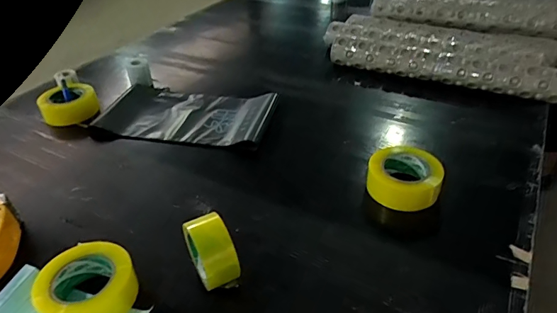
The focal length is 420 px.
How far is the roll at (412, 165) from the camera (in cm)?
76.0
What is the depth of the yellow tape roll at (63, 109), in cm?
96.9
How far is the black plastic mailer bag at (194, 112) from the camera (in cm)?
94.4
